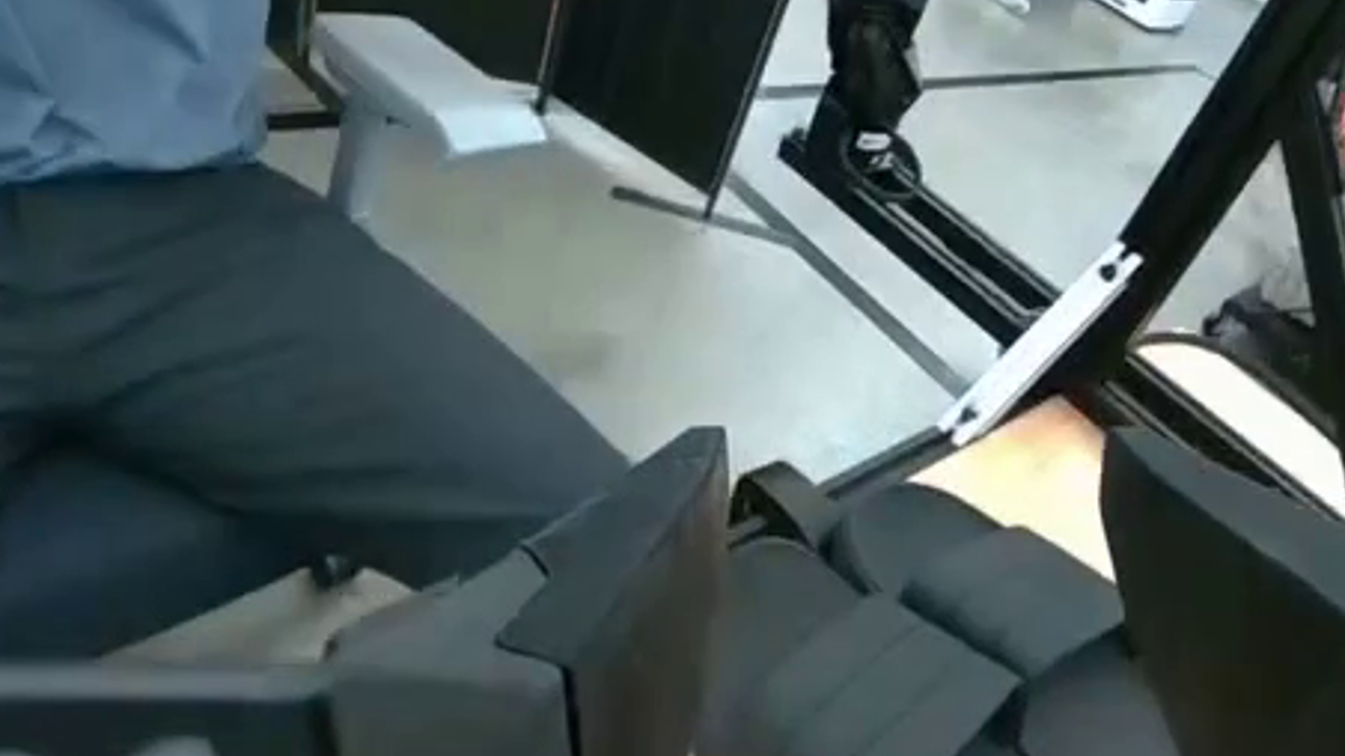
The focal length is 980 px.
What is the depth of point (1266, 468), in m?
0.584
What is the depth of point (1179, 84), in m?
4.524
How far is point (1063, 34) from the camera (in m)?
4.506
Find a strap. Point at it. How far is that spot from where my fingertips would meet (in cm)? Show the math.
Where the fingertips would meet: pixel (913, 471), depth: about 10.9 cm
Strap: pixel (1010, 593), depth: about 38.7 cm
Ahead = object depth - fingertip depth = 38.7 - 10.9 = 27.8 cm
Right of the fingertips: about 6.6 cm
Down from the fingertips: about 9.6 cm
Total distance = sqrt(ahead^2 + right^2 + down^2) = sqrt(27.8^2 + 6.6^2 + 9.6^2) = 30.1 cm
